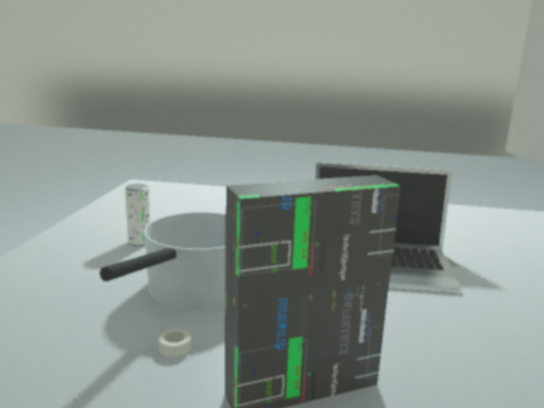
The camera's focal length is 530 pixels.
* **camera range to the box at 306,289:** 63.5 centimeters
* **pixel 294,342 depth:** 65.2 centimeters
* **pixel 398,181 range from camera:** 116.8 centimeters
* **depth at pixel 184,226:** 106.3 centimeters
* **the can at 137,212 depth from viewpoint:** 115.6 centimeters
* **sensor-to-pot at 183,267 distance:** 89.1 centimeters
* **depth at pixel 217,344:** 81.7 centimeters
